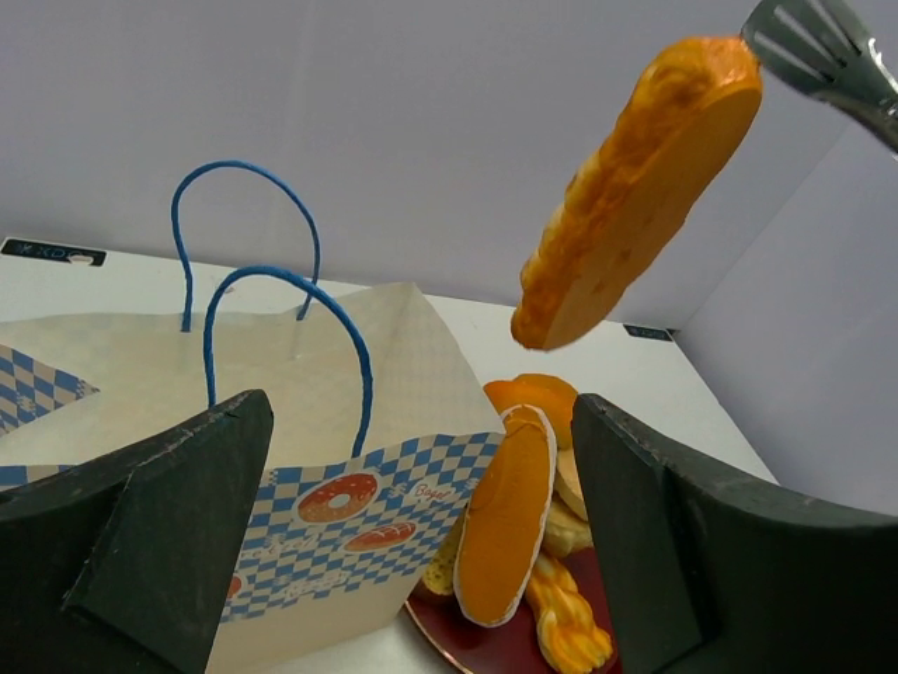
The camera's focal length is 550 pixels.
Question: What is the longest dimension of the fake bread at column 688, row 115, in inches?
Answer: 8.2

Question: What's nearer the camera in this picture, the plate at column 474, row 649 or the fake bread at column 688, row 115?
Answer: fake bread

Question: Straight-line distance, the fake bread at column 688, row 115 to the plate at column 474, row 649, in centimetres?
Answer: 47.2

